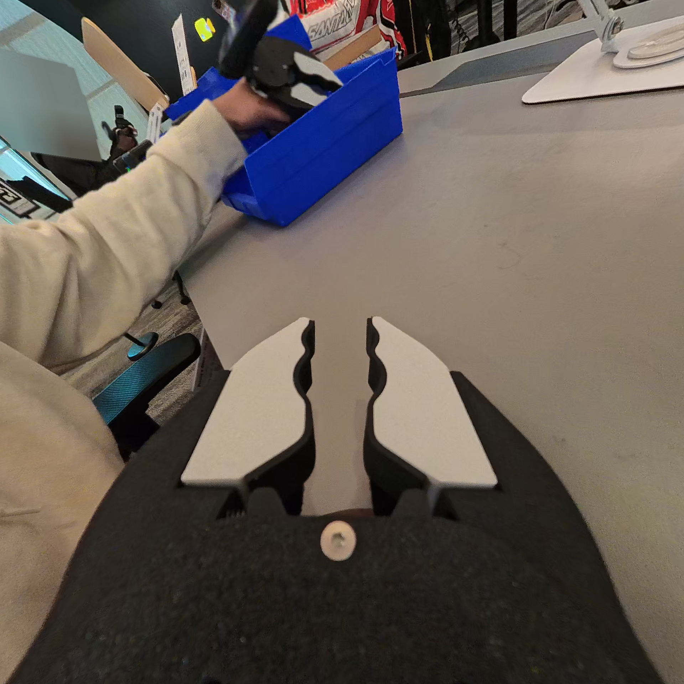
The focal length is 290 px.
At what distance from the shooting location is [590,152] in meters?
0.26

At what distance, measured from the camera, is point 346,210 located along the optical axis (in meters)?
0.39

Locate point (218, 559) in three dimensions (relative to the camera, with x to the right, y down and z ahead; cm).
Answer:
(-2.0, 3.5, 4.7)

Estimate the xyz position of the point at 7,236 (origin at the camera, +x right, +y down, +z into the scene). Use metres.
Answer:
(-0.364, -0.115, 0.312)

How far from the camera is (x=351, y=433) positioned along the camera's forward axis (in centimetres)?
18.8

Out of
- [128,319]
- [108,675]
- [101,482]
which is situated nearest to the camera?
[108,675]

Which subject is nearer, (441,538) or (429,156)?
(441,538)

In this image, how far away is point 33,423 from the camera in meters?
0.25

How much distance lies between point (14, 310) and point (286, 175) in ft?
1.14

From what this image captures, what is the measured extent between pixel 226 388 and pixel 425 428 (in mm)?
58

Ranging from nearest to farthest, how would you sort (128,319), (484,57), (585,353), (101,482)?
(585,353), (101,482), (128,319), (484,57)

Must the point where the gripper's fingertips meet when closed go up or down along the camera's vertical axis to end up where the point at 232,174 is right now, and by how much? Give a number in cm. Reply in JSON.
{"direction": "up", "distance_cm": 27.0}

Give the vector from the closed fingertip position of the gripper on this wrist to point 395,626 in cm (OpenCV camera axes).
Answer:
(0.8, 5.0, -10.3)

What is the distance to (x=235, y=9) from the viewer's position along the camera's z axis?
0.33 metres

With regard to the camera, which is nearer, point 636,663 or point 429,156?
point 636,663

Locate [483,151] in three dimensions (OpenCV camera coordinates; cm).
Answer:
(16.7, -22.5, 33.9)

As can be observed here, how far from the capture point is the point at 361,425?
18.9 cm

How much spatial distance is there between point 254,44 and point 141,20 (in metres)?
3.82

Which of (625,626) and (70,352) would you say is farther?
(70,352)

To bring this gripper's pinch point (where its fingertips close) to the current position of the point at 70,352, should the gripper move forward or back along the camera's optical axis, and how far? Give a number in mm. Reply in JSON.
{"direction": "forward", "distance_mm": 225}

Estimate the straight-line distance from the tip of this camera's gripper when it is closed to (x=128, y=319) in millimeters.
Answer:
409

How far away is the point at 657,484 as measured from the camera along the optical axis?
119 millimetres

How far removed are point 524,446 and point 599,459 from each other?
99mm

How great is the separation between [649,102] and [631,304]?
0.842ft

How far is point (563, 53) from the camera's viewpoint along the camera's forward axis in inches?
16.27

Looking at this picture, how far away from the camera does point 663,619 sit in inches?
3.88

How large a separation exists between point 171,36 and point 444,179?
404.8 cm
